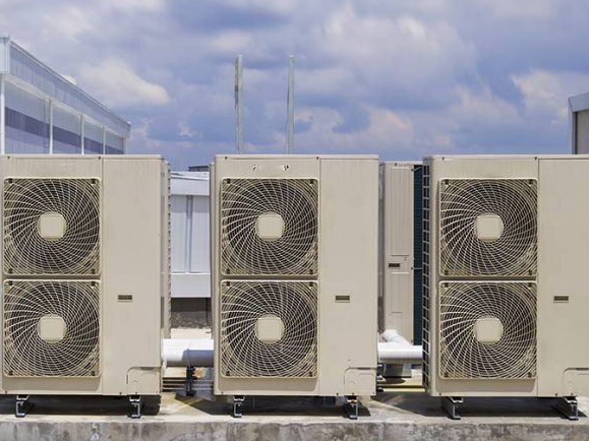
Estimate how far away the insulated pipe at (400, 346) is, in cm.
760.4
